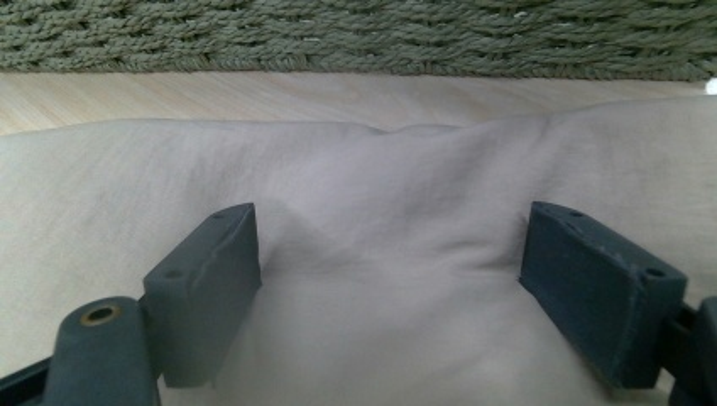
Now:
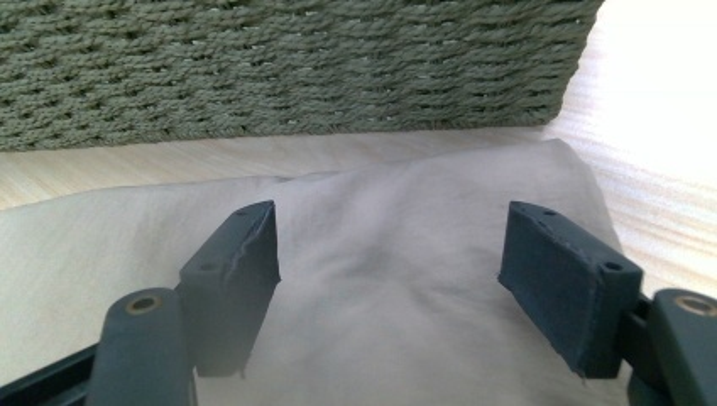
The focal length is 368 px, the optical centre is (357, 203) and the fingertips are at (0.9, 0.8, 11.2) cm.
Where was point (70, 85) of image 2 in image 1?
out of view
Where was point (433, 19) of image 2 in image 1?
out of view
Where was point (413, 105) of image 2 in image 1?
[545, 40]
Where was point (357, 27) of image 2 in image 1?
out of view
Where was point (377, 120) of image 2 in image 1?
[489, 60]
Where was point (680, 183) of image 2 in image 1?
out of view
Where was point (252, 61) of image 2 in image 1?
out of view
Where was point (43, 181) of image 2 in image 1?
[48, 110]
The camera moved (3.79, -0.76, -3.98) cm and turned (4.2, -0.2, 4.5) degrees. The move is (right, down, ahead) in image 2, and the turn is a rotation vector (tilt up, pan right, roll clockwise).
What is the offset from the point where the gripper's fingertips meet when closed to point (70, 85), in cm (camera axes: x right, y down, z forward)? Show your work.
In image 1: out of view, so can't triangulate
Estimated depth: about 18.4 cm
Right of the camera: about -14.5 cm
Down from the camera: about -6.0 cm
Offset = (right, down, depth) - fingertips = (-14.5, -6.0, 18.4) - (0.9, 0.8, 11.2) = (-15.4, -6.8, 7.2) cm
Between the fingers? no
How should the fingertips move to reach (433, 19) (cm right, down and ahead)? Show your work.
In image 1: out of view, so can't triangulate
Estimated depth: about 13.6 cm
Right of the camera = (x - centre x) * depth / focal length = (433 - 357) * 13.6 / 368 = 2.8 cm
Down from the camera = (y - centre y) * depth / focal length = (19 - 203) * 13.6 / 368 = -6.8 cm
Offset = (right, down, depth) - fingertips = (2.8, -6.8, 13.6) - (0.9, 0.8, 11.2) = (1.9, -7.6, 2.4) cm
Between the fingers? no
